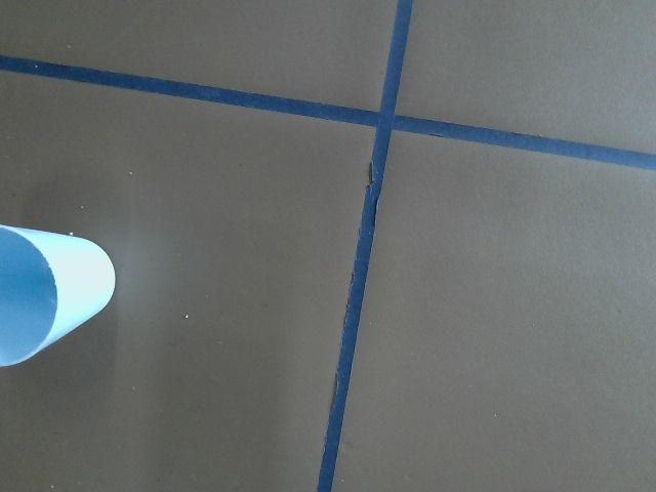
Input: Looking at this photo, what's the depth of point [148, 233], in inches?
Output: 13.1
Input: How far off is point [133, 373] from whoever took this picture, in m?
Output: 0.339
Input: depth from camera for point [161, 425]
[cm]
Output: 34.0
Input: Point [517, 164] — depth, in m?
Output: 0.321
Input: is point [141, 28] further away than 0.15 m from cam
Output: yes
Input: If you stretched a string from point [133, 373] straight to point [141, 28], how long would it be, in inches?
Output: 9.5
